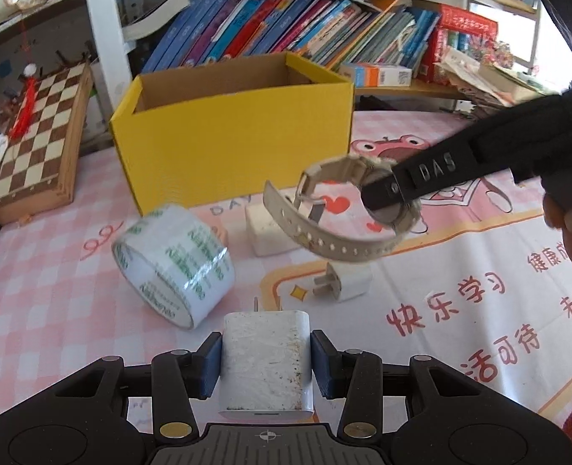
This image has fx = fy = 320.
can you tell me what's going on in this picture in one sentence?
a black gripper is at a table with a patterned cloth, with a yellow box, a roll, small white blocks and a checkered board on it, and a row of books behind.
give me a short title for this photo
gripper over a cluttered table
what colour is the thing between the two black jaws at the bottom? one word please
white
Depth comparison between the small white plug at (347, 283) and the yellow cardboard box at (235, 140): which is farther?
yellow cardboard box
